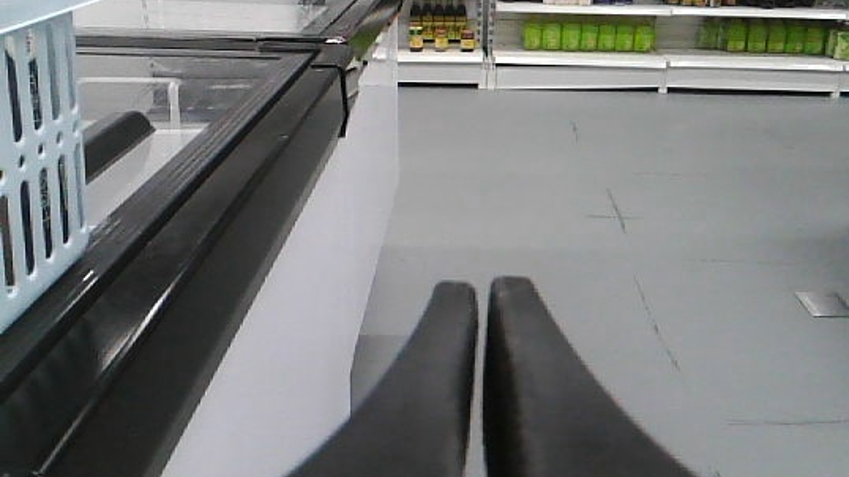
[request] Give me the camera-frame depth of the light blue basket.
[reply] 37.0 cm
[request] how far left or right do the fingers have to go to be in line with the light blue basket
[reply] 20.5 cm to the left
